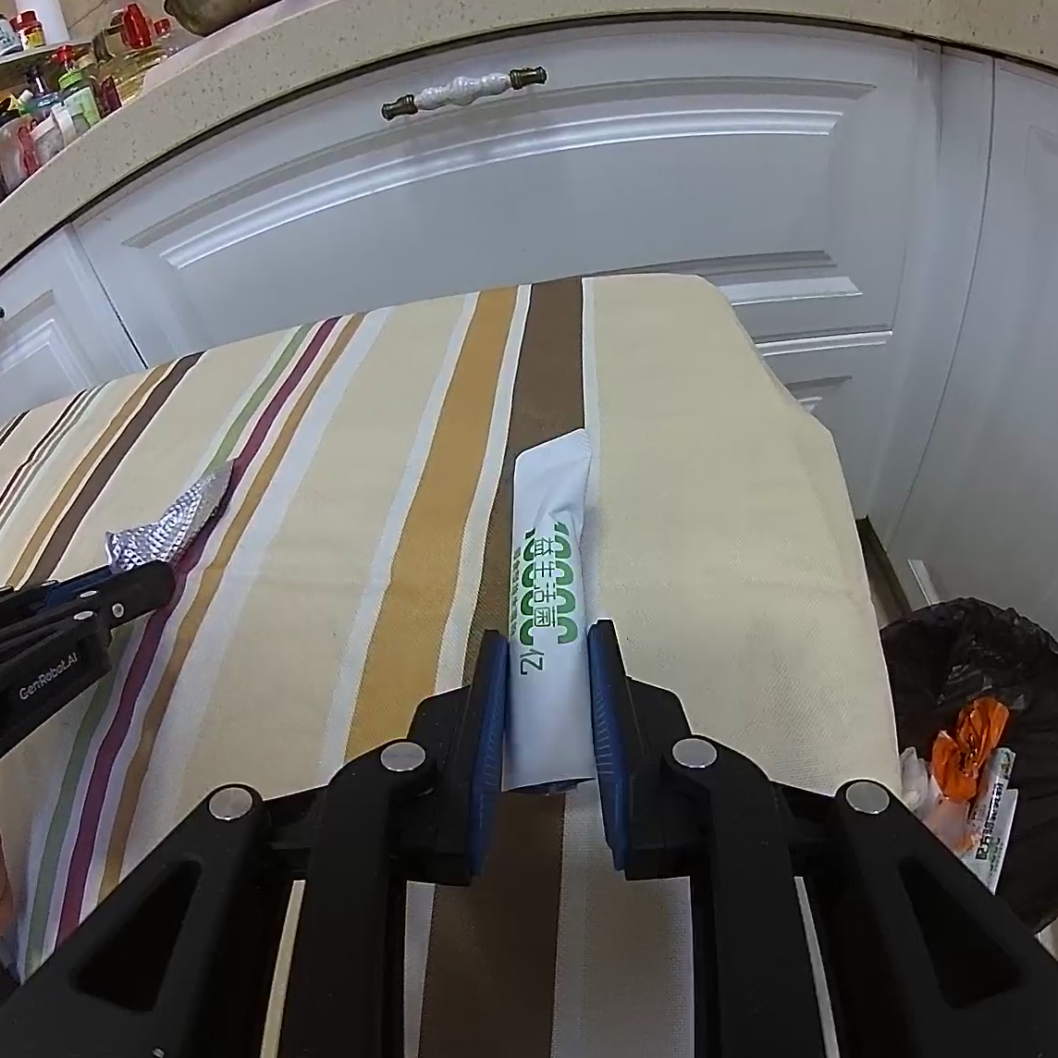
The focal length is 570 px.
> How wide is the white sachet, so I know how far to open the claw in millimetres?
Close to 16 mm.
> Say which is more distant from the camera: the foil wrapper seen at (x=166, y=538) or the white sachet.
The foil wrapper.
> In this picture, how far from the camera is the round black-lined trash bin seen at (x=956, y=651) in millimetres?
I'd say 358 mm.
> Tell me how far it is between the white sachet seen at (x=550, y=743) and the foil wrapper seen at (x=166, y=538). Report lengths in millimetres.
Around 191 mm, point to point.
